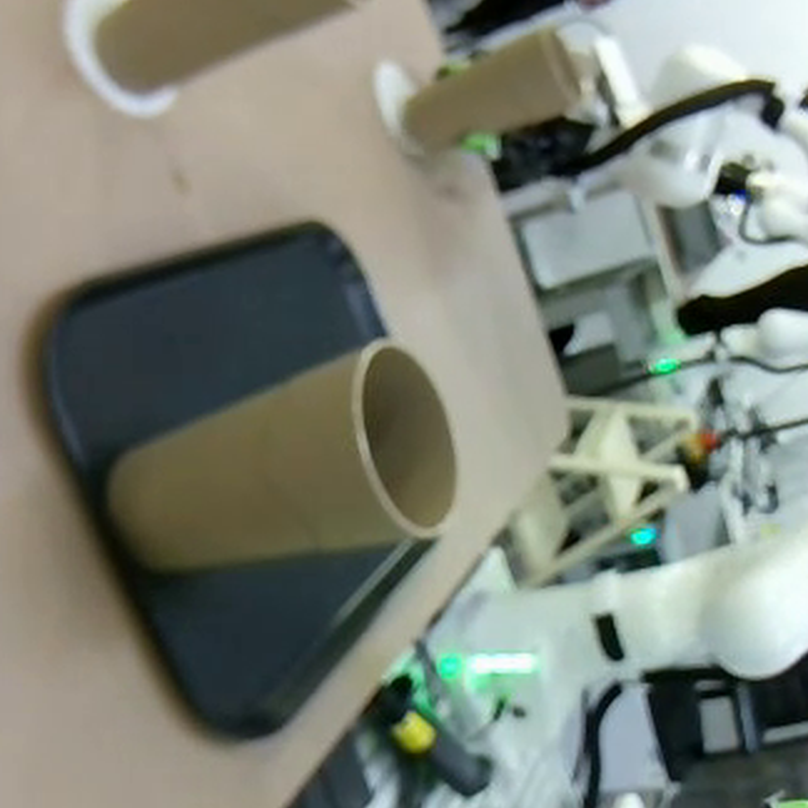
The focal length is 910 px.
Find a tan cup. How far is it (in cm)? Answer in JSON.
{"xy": [327, 462], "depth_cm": 35.5}
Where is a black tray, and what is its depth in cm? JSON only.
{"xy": [155, 345], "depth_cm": 47.8}
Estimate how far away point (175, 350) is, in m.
0.49
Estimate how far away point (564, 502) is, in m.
2.46
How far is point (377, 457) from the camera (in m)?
0.43
